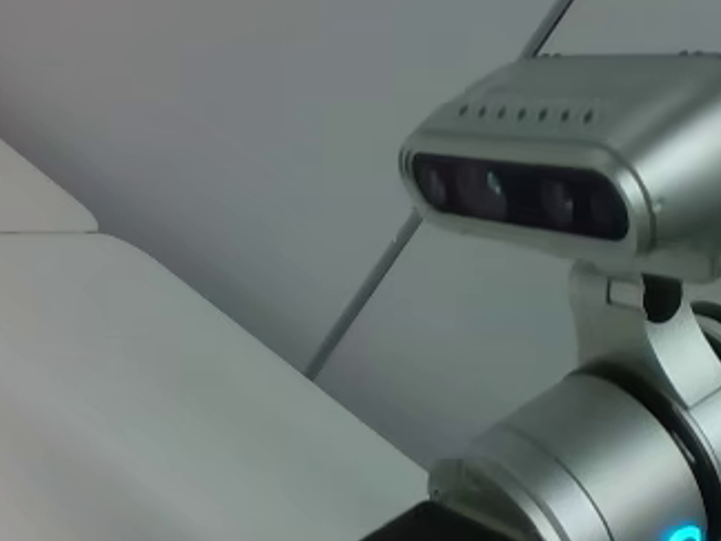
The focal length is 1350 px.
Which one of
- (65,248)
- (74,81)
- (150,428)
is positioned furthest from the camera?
(74,81)

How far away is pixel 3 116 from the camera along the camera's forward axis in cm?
92.3

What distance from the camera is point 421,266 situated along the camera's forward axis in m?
0.841

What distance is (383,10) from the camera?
0.838 meters

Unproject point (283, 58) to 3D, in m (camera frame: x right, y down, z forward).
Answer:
(-0.047, -0.131, 0.860)

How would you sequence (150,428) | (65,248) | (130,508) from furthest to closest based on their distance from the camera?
(65,248) > (150,428) > (130,508)

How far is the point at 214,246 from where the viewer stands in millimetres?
882

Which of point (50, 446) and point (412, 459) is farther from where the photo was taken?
point (412, 459)

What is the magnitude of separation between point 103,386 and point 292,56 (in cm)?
29.6

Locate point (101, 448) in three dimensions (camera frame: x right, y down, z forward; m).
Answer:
(-0.110, 0.076, 0.583)

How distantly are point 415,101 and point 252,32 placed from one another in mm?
113

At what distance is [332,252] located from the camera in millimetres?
858

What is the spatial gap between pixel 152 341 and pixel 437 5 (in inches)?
10.65

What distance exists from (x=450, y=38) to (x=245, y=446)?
0.293 m

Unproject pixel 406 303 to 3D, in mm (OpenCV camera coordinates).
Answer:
(28, 21, 845)

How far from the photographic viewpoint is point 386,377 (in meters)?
0.852

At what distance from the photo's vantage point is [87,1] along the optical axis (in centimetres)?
89.9

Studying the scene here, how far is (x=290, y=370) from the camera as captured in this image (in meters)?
0.823

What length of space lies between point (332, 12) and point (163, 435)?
32.8cm

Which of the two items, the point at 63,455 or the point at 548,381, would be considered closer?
the point at 63,455

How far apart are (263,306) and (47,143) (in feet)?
0.593

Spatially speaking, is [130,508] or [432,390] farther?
[432,390]

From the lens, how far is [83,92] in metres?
0.904
